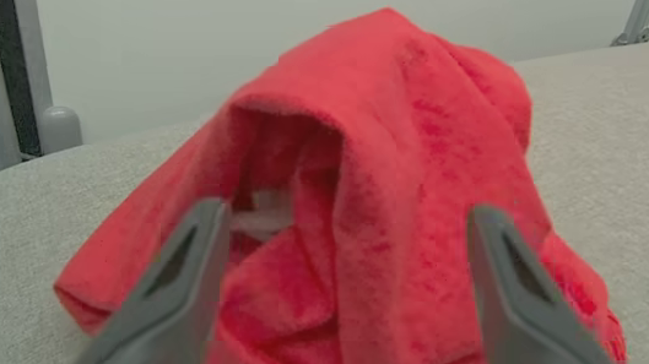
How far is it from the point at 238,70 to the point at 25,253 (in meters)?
0.476

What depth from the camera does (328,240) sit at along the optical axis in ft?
0.510

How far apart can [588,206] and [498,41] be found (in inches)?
26.97

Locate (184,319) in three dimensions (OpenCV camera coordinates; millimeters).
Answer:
(-19, 19, 83)

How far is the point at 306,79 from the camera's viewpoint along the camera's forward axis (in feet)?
0.466

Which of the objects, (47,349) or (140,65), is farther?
(140,65)

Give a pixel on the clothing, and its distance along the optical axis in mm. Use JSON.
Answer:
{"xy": [371, 304], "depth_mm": 142}

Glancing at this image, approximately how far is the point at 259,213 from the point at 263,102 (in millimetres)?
44

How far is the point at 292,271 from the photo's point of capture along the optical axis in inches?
6.20

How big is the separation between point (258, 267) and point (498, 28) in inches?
35.32

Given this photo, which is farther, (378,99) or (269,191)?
(269,191)

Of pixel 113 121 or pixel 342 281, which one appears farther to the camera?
pixel 113 121

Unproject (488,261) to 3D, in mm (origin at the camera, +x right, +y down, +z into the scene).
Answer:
(25, 12, 90)

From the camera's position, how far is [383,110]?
0.146 meters

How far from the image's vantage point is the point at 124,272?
237 millimetres

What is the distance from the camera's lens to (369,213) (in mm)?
136

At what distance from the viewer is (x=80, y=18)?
62.2 centimetres

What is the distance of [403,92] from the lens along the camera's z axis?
0.160m
